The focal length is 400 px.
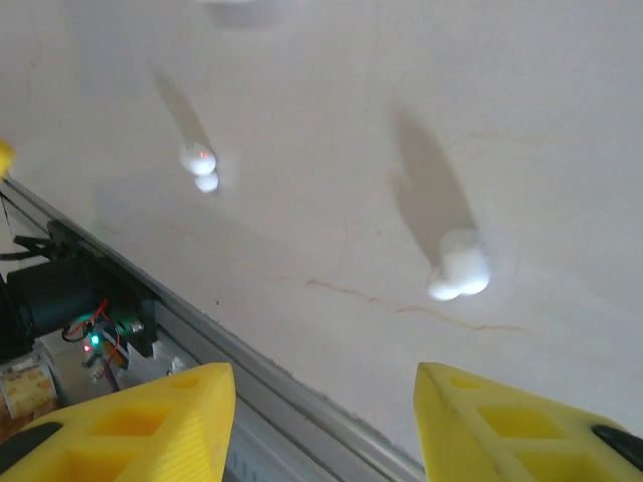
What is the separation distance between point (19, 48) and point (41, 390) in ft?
1.788

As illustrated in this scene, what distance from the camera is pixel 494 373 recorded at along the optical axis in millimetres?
140

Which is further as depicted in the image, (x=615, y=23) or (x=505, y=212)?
(x=505, y=212)

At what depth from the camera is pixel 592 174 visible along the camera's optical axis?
105 millimetres

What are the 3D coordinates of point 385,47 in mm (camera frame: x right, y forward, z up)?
(22, 133, 65)

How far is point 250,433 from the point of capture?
0.270 metres

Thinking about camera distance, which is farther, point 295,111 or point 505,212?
point 295,111

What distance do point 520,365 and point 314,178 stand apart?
0.105m

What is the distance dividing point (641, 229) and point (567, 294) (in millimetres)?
27

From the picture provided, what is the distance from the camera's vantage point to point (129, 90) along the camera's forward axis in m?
0.250

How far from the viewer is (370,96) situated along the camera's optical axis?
14.2 cm

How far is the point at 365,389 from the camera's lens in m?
0.186

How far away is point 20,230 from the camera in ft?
1.819

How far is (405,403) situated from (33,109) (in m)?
0.423

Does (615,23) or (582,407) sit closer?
(615,23)

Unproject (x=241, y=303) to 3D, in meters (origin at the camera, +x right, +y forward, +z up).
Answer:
(-0.046, 0.233, -0.037)

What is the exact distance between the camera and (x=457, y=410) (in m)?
0.068

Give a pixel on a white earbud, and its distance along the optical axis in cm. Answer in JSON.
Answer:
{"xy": [461, 265], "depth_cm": 13.4}
